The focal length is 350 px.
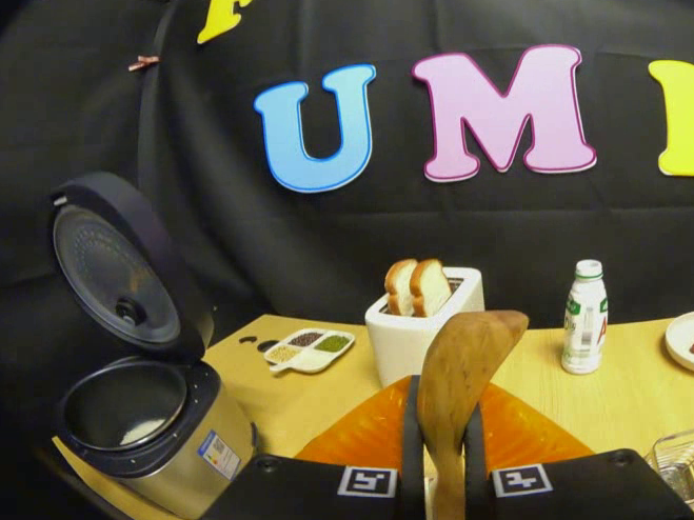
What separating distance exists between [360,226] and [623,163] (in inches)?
23.75

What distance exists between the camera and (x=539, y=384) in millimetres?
421

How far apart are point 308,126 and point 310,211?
0.752 feet

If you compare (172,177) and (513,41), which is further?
(172,177)

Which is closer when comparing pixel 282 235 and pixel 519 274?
pixel 519 274

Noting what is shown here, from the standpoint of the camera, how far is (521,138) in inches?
22.31

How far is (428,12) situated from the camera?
0.558 metres

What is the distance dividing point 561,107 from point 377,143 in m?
0.407

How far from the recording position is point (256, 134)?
796 millimetres

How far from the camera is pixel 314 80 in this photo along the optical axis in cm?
70.8

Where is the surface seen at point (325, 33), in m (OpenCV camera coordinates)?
(-0.100, -0.624, 0.666)

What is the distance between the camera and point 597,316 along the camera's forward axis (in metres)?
0.365

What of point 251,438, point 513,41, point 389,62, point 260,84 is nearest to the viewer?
point 251,438

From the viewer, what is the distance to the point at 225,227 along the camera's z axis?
2.793 feet

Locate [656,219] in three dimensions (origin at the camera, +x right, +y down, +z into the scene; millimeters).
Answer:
(630, -82, 476)

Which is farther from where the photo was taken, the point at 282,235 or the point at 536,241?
the point at 282,235

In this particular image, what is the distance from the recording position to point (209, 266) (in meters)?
0.903

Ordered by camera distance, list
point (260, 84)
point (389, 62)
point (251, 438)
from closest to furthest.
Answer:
point (251, 438), point (389, 62), point (260, 84)

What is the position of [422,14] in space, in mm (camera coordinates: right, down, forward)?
(125, -631, 564)

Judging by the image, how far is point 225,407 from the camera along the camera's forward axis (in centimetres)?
32.9

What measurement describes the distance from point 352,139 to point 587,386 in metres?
0.711

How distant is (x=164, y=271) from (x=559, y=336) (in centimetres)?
63.4

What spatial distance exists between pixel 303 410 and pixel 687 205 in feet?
2.868
